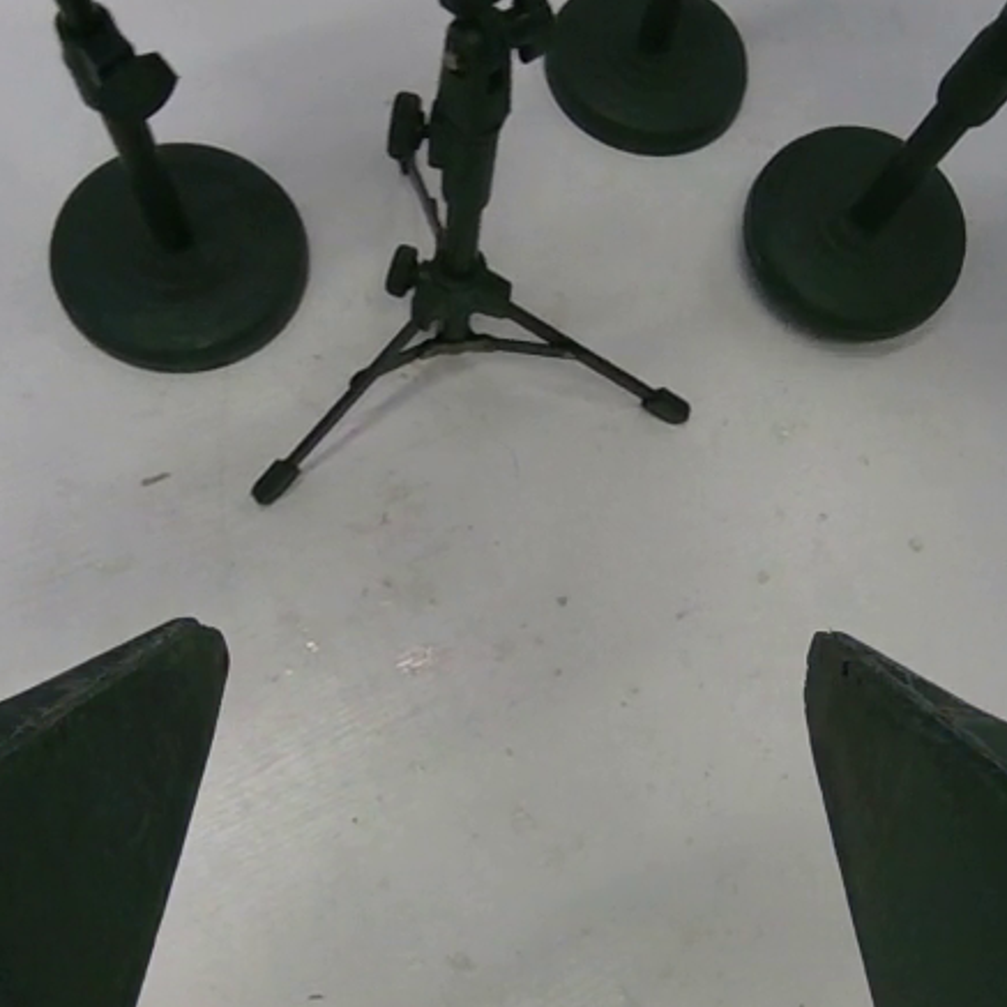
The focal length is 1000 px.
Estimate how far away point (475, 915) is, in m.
0.40
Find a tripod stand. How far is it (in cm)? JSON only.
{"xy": [457, 289], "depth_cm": 40.5}
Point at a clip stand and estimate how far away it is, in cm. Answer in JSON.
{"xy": [646, 54], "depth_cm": 51.8}
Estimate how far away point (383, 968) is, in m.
0.39
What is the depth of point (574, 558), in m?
0.45
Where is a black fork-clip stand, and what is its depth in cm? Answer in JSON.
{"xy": [856, 233], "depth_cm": 47.9}
